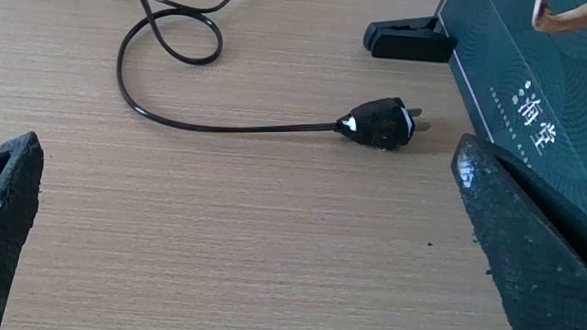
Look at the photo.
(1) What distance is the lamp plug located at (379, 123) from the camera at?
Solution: 0.324 meters
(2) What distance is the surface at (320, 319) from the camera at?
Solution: 0.257 meters
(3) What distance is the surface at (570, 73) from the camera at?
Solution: 0.289 meters
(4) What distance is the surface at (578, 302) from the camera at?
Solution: 0.087 meters
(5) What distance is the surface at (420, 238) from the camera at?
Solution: 0.302 meters
